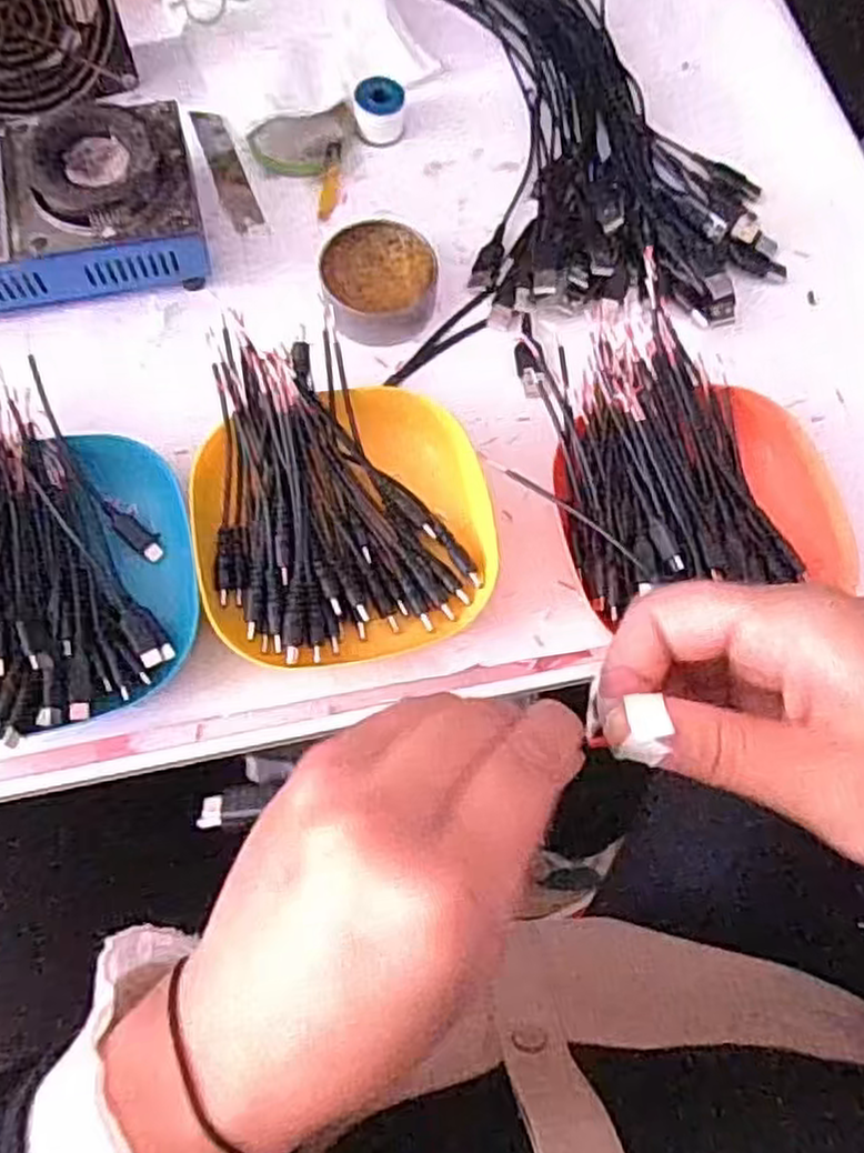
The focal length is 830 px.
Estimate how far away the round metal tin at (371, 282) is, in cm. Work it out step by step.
Endpoints: (378, 219), (378, 346)
True span ~ 7.0 cm
Span in pixels = 346 - 219 = 127 px
Distance = focal length * true span / span in pixels = 830 * 7.0 / 127 = 45.7 cm
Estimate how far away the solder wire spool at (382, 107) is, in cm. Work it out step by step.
Endpoints: (378, 75), (378, 147)
True span ~ 4.3 cm
Span in pixels = 147 - 75 = 72 px
Distance = focal length * true span / span in pixels = 830 * 4.3 / 72 = 49.6 cm
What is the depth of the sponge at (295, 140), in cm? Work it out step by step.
Endpoints: (250, 151), (355, 130)
True span ~ 6.5 cm
Span in pixels = sqrt((355 - 250)**2 + (151 - 130)**2) = 107 px
Distance = focal length * true span / span in pixels = 830 * 6.5 / 107 = 50.4 cm
